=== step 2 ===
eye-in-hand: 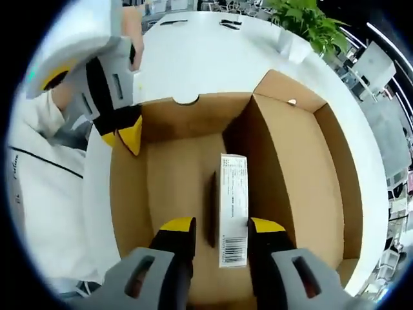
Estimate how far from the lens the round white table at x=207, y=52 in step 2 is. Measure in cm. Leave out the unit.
32.5

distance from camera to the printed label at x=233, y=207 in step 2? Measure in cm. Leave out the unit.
12.0

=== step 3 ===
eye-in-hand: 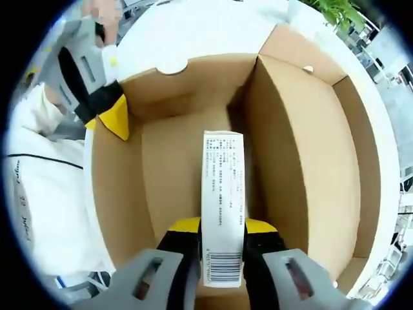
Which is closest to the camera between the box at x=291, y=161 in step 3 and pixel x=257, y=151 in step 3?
box at x=291, y=161 in step 3

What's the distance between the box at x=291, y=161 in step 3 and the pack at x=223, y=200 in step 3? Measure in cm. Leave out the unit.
5.8

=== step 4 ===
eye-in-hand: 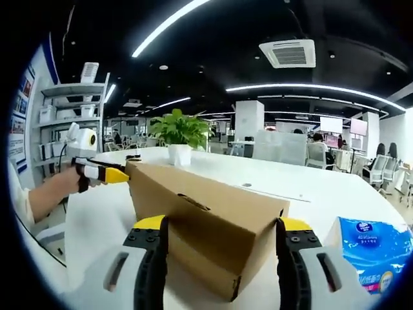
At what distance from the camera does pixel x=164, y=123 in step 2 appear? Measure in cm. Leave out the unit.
16.0

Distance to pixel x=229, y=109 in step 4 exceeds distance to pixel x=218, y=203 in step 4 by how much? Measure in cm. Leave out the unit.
536.8

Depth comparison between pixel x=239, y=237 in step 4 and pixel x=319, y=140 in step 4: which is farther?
pixel x=319, y=140 in step 4

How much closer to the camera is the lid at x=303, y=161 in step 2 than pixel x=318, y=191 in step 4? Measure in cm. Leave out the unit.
28.8

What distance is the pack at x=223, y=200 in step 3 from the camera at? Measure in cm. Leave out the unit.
8.4

